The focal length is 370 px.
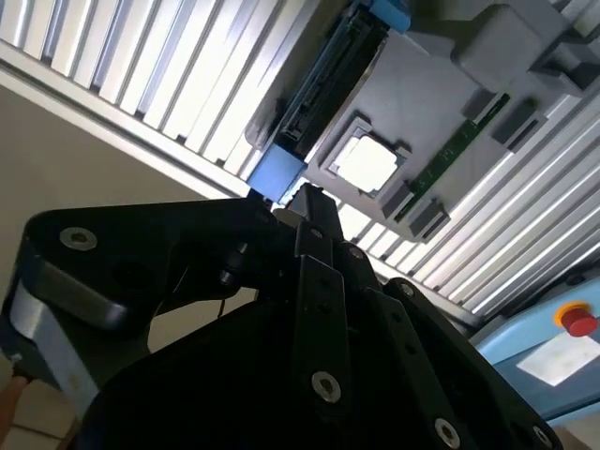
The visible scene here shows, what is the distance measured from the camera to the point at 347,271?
0.386 feet

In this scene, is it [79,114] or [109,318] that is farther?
[79,114]

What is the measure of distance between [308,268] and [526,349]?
1.404 feet

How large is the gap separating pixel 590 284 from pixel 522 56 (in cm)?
31.7

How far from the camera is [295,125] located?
173 mm

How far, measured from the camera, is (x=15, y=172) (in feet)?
1.195

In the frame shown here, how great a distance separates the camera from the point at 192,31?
292mm

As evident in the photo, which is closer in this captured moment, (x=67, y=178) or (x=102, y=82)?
(x=102, y=82)

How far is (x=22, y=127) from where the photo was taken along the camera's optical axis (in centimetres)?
34.0

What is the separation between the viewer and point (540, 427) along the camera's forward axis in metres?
0.084

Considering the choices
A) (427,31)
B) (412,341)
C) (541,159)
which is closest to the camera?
(412,341)

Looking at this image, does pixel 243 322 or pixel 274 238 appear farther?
pixel 274 238

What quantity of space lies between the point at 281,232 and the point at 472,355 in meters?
0.066

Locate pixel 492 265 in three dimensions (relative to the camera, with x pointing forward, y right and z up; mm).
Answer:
(406, 213, -47)

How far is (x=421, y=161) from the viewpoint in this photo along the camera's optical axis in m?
0.336

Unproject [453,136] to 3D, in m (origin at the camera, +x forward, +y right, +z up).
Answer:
(0.323, 0.135, 0.076)

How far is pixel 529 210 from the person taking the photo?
1.211 feet

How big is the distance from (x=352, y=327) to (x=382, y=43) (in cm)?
12.1

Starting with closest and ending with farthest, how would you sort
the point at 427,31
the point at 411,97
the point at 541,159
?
the point at 427,31 → the point at 411,97 → the point at 541,159

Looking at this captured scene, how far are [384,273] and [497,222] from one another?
0.126 meters

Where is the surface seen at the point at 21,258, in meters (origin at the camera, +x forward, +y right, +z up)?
(0.069, -0.052, -0.007)

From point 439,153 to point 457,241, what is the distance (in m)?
0.110

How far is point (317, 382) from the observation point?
0.066 metres
